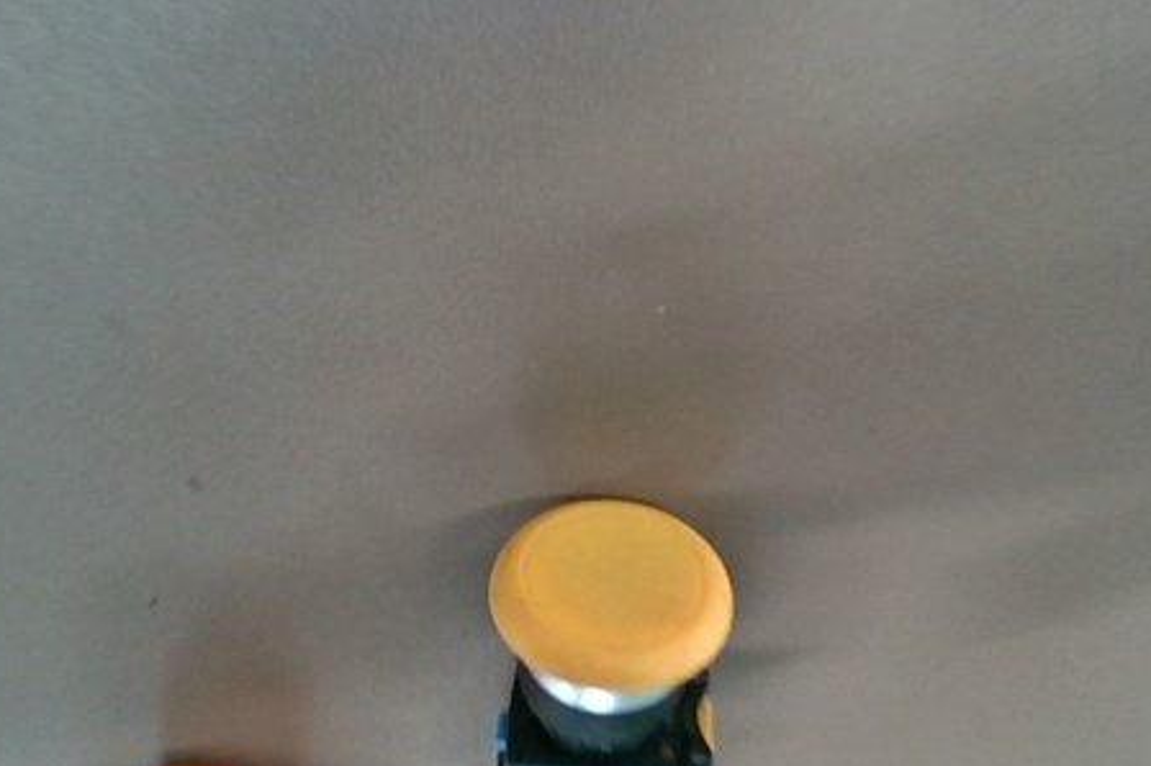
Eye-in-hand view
The physical width of the yellow button comes out to 0.038 metres.
Along the camera's viewing axis, the yellow button is 0.155 metres out.
